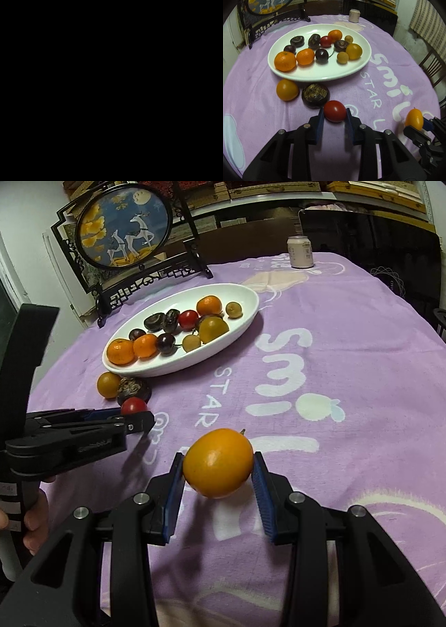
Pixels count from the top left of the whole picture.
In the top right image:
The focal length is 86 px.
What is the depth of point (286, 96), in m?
0.113
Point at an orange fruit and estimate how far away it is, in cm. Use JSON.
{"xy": [286, 90], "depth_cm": 11.1}
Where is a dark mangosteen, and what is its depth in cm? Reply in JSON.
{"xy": [315, 95], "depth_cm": 11.5}
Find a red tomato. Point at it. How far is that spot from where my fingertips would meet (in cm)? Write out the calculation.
Where the fingertips would meet: pixel (334, 110), depth ≈ 13.1 cm
Red tomato: pixel (335, 114), depth ≈ 10.2 cm
Ahead = object depth - fingertip depth = 10.2 - 13.1 = -2.9 cm
Right of the fingertips ≈ 0.1 cm
Down from the fingertips ≈ -0.3 cm
Total distance = sqrt(ahead^2 + right^2 + down^2) = sqrt((-2.9)^2 + 0.1^2 + (-0.3)^2) = 2.9 cm
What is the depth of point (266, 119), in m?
0.107
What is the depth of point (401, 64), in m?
0.209
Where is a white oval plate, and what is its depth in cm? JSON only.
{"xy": [320, 77], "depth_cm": 11.7}
